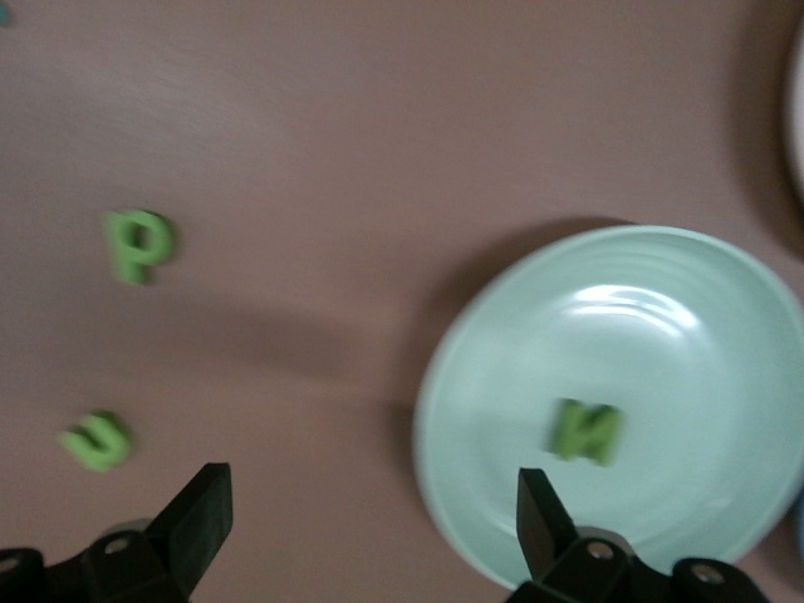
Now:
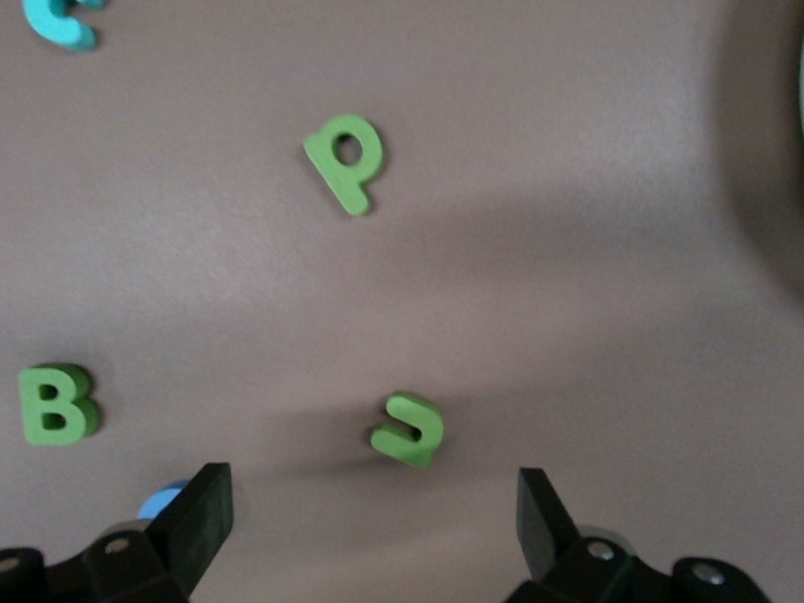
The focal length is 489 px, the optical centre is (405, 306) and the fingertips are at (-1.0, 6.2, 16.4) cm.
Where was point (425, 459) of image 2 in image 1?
[106, 467]
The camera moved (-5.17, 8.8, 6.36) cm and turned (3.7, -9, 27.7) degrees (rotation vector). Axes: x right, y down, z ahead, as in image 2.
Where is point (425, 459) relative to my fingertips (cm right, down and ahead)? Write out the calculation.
Match in image 1: (106, 467)
Lens distortion: small
Corrected for the turn = (106, 467) rotated by (-3.7, 9, -27.7) degrees = (302, 590)
Disparity in y = 590 − 459 = 131 px
Pixels from centre = 590 − 306 = 284 px
Depth = (focal length × move down − pixels from centre × move ahead) ÷ disparity = (489 × 8.8 − 284 × 6.36) ÷ 131 = (4303.2 − 1806.24) ÷ 131 = 2496.96 ÷ 131 = 19.1 cm
Right of the camera = (x − centre x) × depth ÷ focal length = (425 − 405) × 19.1 ÷ 489 = 0.8 cm
Down from the camera = (y − centre y) × depth ÷ focal length = (459 − 306) × 19.1 ÷ 489 = 6.0 cm
Offset = (right, down, depth) − fingertips = (0.8, 6.0, 19.1) − (-1.0, 6.2, 16.4) = (1.8, -0.2, 2.7) cm
If I closed now, would that point be between the fingertips? no
